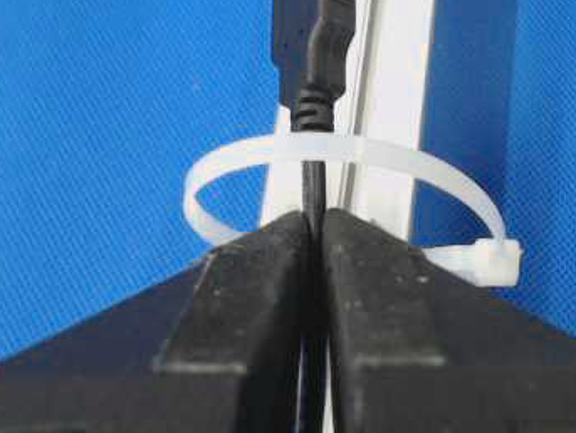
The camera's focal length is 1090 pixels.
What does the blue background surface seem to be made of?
It seems to be made of woven or textured fabric.
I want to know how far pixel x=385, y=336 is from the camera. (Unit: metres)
0.098 m
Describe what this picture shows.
Two dark gripper fingers are closed around a black cable with a connector, with a looped white cable tie around it and a white strip behind, all over a blue textured surface.
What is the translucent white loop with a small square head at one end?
It is a plastic zip tie.
